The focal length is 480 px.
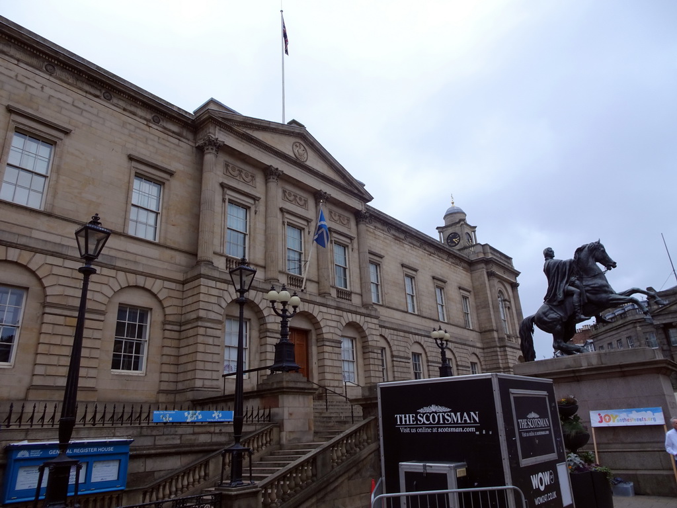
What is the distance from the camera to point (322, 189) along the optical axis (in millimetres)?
26078

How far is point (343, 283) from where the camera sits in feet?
88.0

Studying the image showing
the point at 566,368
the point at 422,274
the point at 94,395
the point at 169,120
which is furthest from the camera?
the point at 422,274

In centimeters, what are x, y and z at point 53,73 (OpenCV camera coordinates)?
(-1042, -658, 1755)

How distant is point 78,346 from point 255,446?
21.6 feet

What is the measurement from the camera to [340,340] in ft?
78.2

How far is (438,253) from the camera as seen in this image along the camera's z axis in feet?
125

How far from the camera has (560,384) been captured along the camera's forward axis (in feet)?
43.5

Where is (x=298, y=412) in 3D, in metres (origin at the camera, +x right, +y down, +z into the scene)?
(-1.13, 4.48, 13.59)

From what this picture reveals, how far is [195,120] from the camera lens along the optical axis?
21516 millimetres

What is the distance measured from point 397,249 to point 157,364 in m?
19.7

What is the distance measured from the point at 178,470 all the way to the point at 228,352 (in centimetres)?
887

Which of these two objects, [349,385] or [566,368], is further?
[349,385]

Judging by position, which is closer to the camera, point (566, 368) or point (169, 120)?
point (566, 368)

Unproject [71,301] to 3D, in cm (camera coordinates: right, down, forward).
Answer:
(-885, 159, 1593)

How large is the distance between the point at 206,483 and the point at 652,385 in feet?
36.3

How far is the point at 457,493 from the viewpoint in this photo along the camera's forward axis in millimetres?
6484

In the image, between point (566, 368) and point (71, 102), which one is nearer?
point (566, 368)

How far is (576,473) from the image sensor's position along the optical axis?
9.17 meters

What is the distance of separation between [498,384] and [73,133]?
17300 millimetres

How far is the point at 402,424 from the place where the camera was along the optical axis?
24.8ft

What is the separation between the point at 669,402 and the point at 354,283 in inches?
674

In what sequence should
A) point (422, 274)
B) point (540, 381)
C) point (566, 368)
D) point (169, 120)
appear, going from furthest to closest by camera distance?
1. point (422, 274)
2. point (169, 120)
3. point (566, 368)
4. point (540, 381)
